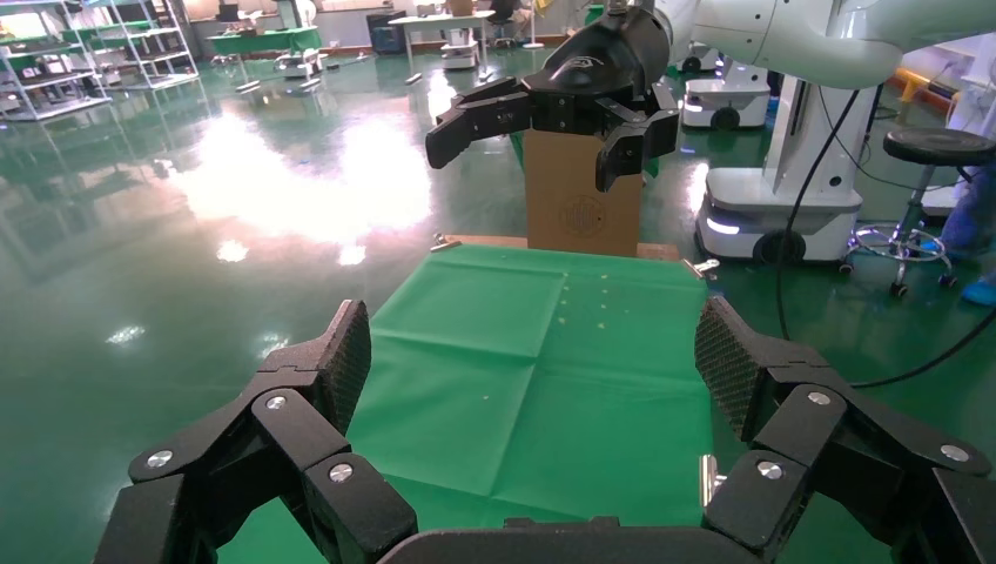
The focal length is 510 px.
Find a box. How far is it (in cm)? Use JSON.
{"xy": [583, 220], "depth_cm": 167.7}
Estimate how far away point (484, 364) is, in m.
0.813
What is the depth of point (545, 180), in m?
1.610
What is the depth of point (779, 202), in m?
1.945
